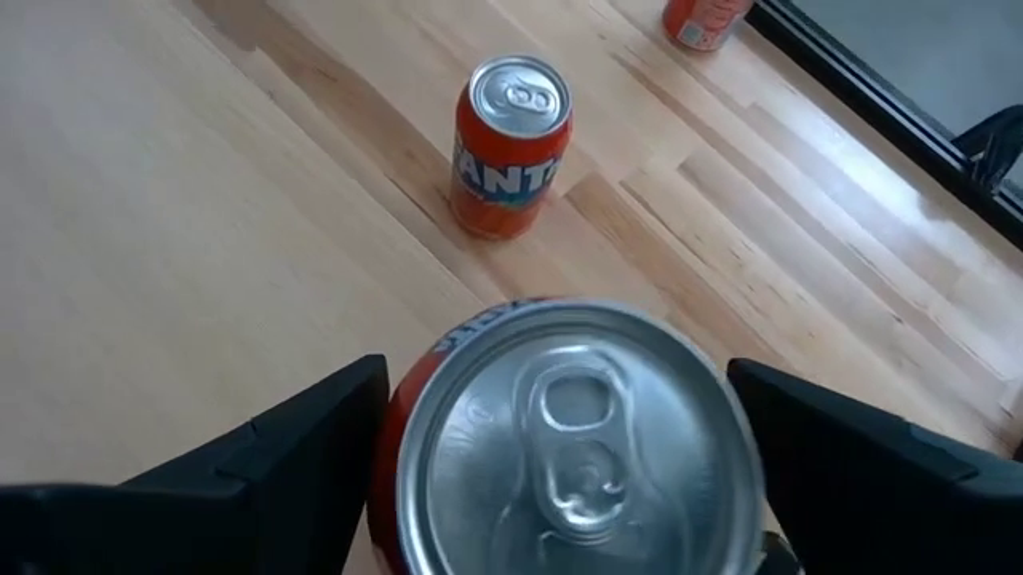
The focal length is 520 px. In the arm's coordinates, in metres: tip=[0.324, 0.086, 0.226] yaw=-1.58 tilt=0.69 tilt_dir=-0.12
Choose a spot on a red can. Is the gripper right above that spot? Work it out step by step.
Red can: pixel (558, 440)
Where the gripper would land: (570, 376)
Error right in the image: about -0.008 m
Error up in the image: about -0.014 m
Image right, in the arm's axes = (cos(yaw), sin(yaw)) = (cos(-1.58), sin(-1.58)) = (-0.009, -1.000)
Image up, in the arm's axes = (-sin(yaw), cos(yaw)) = (1.000, -0.009)
Move = error right * image right + error up * image up = -0.008 * (-0.009, -1.000) + (-0.014) * (1.000, -0.009) = (-0.014, 0.008) m
New position = tip + move = (0.324, 0.086) + (-0.014, 0.008) = (0.310, 0.094) m
Distance to move = sqrt((-0.014)^2 + 0.008^2) = 0.016 m
Lined up (within 0.02 m)? 0.016 < 0.02, so yes
